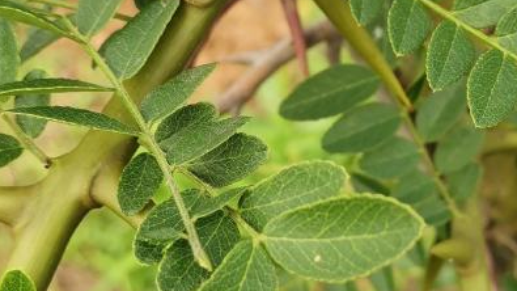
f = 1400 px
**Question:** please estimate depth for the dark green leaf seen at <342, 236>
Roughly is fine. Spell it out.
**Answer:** twenty-three centimetres

